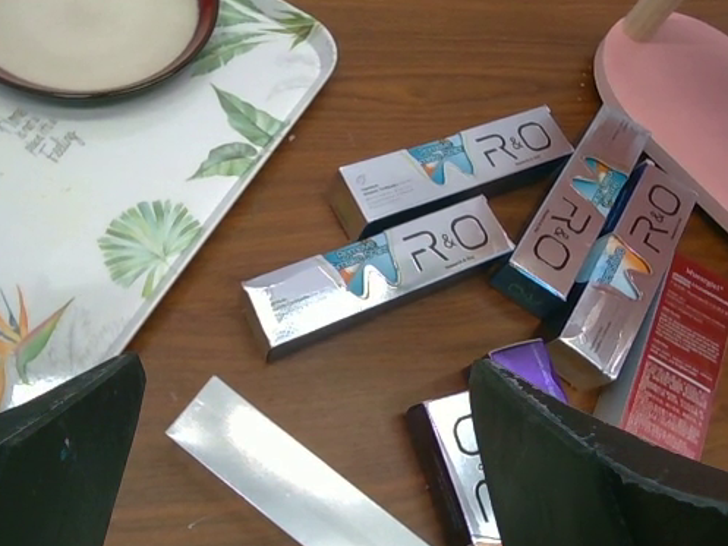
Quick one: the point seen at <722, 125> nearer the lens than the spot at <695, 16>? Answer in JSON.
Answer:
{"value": true}
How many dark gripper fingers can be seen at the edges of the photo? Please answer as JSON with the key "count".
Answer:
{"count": 2}
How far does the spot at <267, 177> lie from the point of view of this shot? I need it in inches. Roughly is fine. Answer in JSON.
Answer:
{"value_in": 17}
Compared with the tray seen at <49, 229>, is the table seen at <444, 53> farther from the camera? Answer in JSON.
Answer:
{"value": true}
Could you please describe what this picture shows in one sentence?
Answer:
A gripper looks down on a wooden table with several shiny silver cartons, a red box, a flat silvery strip, a pink rounded object, and a leaf-patterned tray holding a bowl.
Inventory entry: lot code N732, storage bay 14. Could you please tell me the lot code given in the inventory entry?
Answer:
The lot code is N732.
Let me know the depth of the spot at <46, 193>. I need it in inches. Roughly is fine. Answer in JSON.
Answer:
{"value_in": 15}
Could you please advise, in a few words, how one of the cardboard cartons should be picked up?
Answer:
Gently, across its narrow sides.
